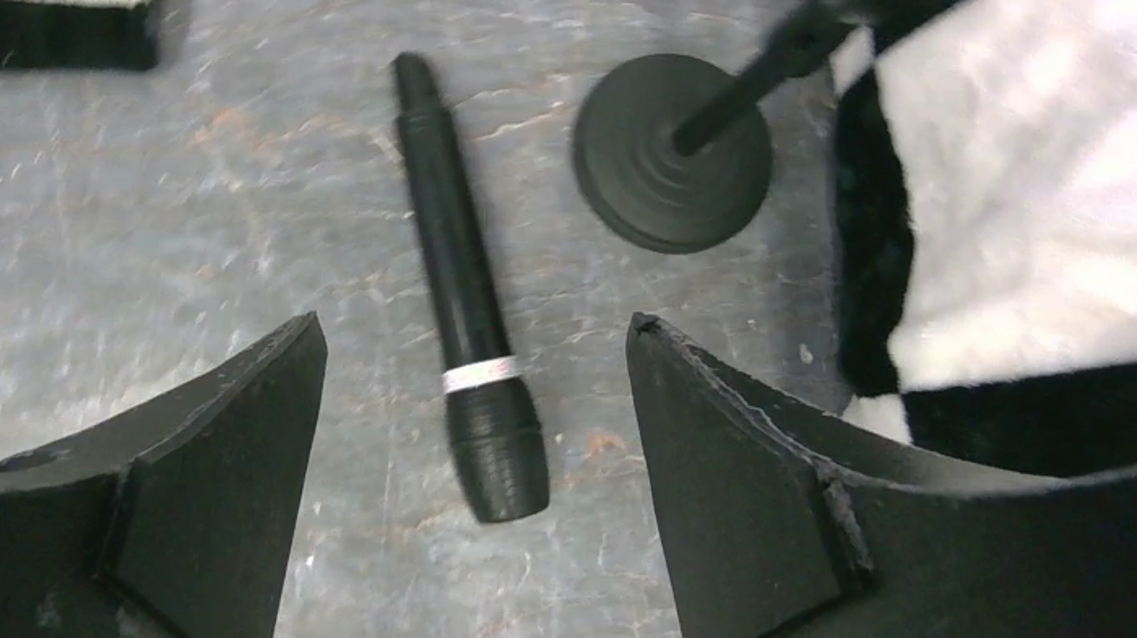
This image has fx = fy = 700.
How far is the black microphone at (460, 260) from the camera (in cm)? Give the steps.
Real size ~ 23.0 cm
Edges: (419, 55), (512, 520)
Size in the image = sqrt((512 - 419)**2 + (520 - 55)**2) = 474 px
Distance from the camera = focal length * real size / size in the image = 700 * 23.0 / 474 = 34.0 cm
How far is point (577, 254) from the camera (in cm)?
37.3
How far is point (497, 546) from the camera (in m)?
0.341
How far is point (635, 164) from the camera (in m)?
0.367
